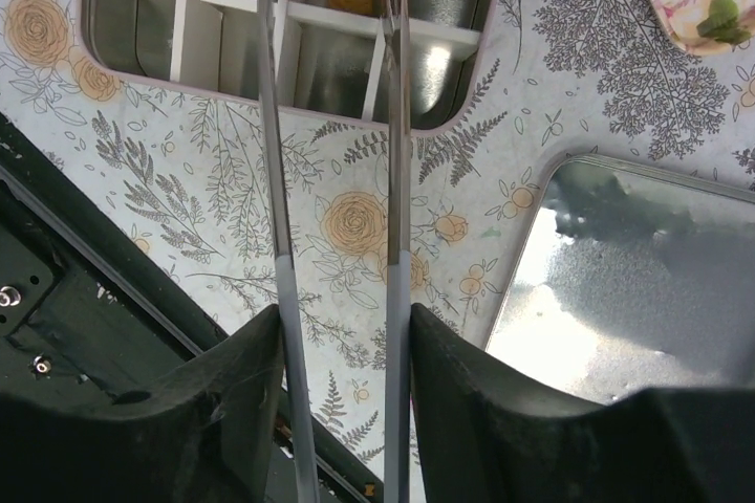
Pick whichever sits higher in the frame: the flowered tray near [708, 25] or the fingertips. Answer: the flowered tray near [708, 25]
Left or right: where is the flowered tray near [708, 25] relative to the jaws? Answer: right
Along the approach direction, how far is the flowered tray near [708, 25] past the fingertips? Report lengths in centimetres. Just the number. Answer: 15.8
